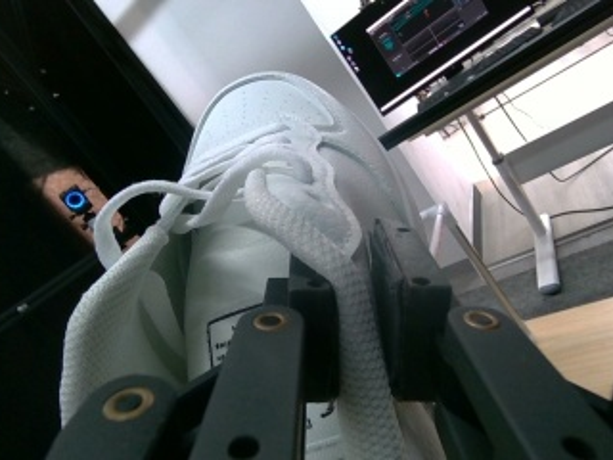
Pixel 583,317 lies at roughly 0.43 metres from the camera.
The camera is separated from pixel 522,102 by 1.65 metres.
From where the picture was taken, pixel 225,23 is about 1.63 metres away.
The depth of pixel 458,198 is 2.02 metres.
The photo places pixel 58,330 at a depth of 1.29 metres.
